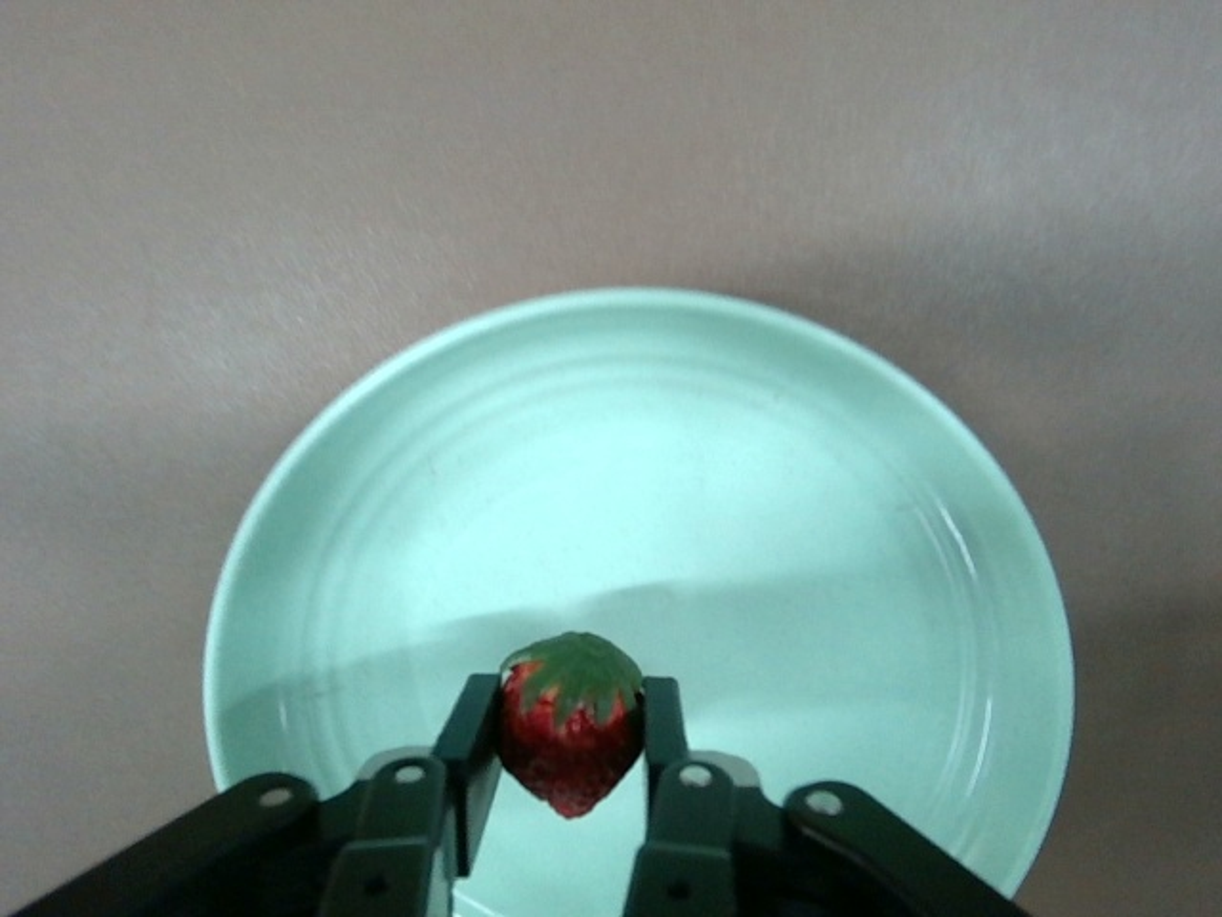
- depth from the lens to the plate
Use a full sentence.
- Looking through the camera, the plate is about 17.9 centimetres away.
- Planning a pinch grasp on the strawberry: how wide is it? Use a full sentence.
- To fit around the strawberry, the fingers should spread 2.8 centimetres.
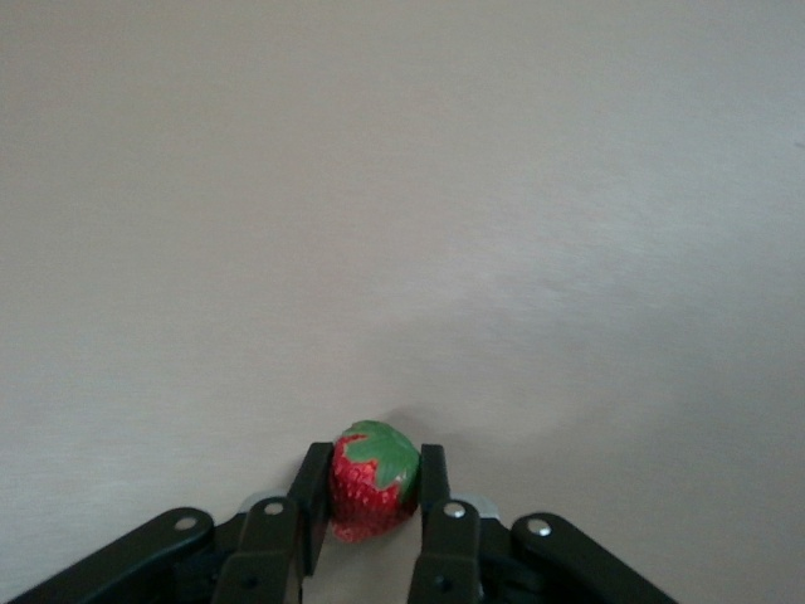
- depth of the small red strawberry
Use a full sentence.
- Looking through the camera, the small red strawberry is about 13.4 centimetres away.
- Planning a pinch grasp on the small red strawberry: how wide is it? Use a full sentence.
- To fit around the small red strawberry, the fingers should spread 2.5 centimetres.
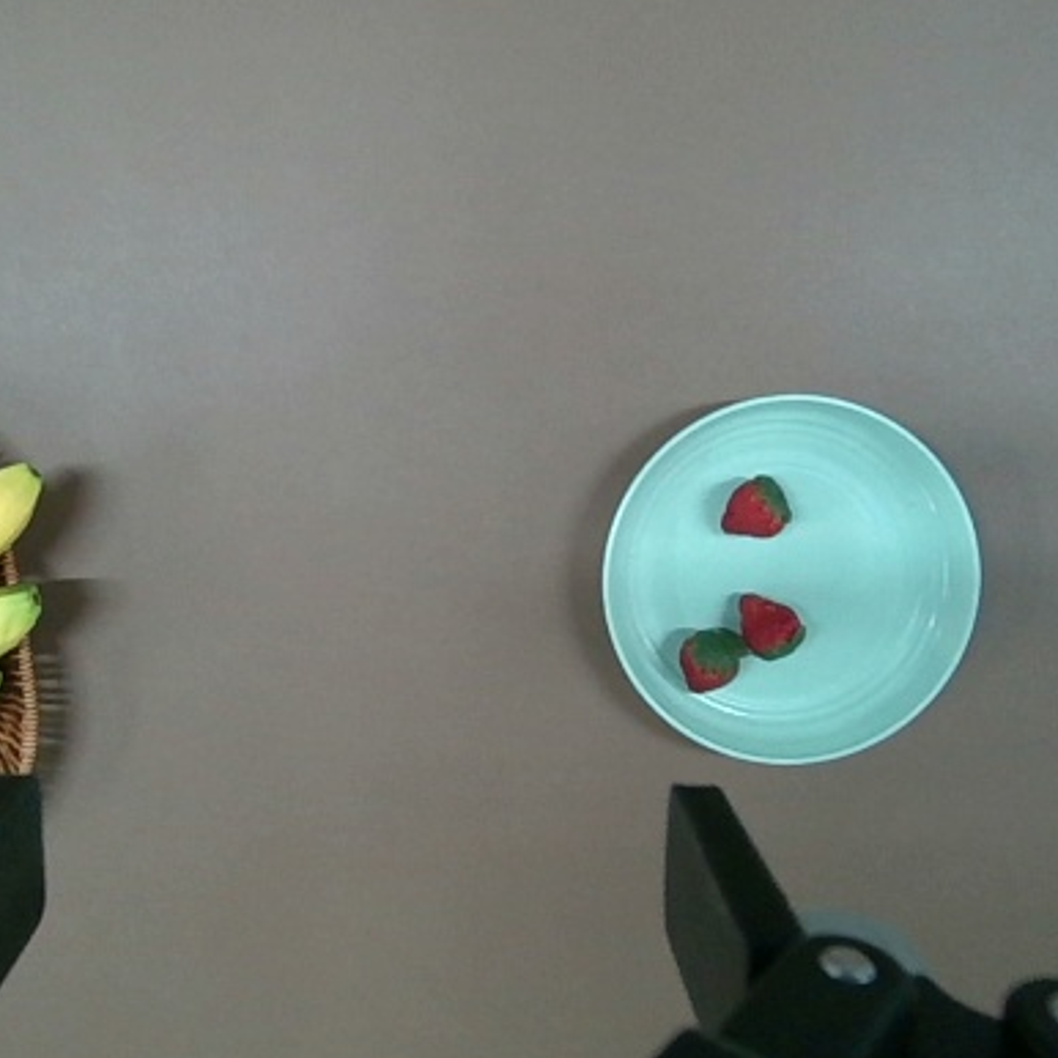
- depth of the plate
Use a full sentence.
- Looking through the camera, the plate is about 57.6 centimetres away.
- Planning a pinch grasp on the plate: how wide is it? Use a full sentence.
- To fit around the plate, the fingers should spread 19.7 centimetres.
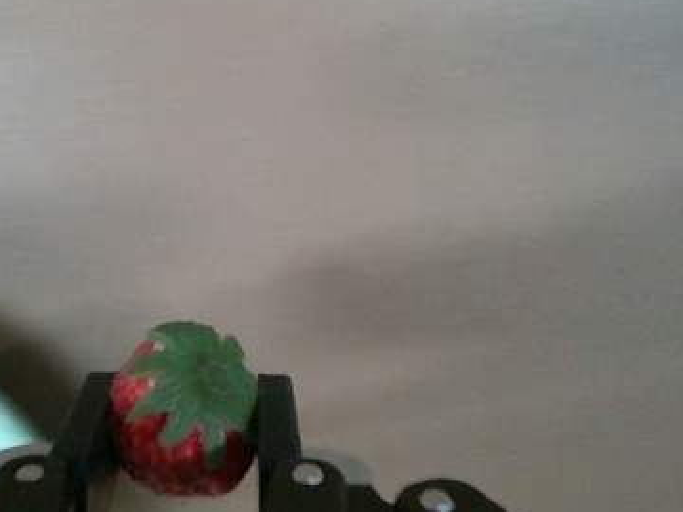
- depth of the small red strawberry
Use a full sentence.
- Looking through the camera, the small red strawberry is about 13.3 centimetres away.
